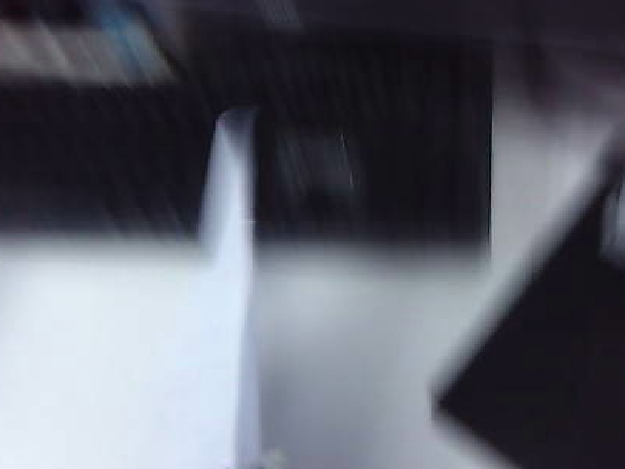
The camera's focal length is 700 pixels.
How far into the scene is point (375, 242), counting from the camera? Tell me briefly.
The z-distance from the camera to point (375, 242) is 44.0 cm.
What's the depth of point (136, 371) in this frame? Tell me briefly.
Measured from the camera, point (136, 371) is 46.4 cm away.
How much distance lies between point (250, 383) and point (375, 242), point to point? Use a full sentence.
A straight line from point (250, 383) to point (375, 242) would be 11.8 cm long.
the depth at point (340, 202)? Tell me briefly.
The photo places point (340, 202) at a depth of 45.4 cm.
Which is the more faraway one, point (250, 383) or point (25, 276)? Use a full sentence.
Measured from the camera, the farther of point (250, 383) and point (25, 276) is point (25, 276).
